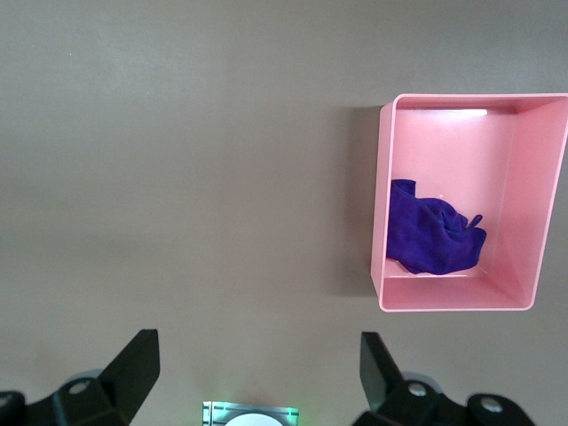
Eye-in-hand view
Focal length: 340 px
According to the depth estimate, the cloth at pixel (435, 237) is 57.1 cm from the camera.
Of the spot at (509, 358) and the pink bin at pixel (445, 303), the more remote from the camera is the spot at (509, 358).
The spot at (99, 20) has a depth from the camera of 52.1 cm.
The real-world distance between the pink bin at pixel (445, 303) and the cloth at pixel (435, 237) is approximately 10.6 cm.
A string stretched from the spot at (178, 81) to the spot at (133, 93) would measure 7.7 cm.
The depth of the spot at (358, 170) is 57.8 cm.
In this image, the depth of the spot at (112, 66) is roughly 53.7 cm.
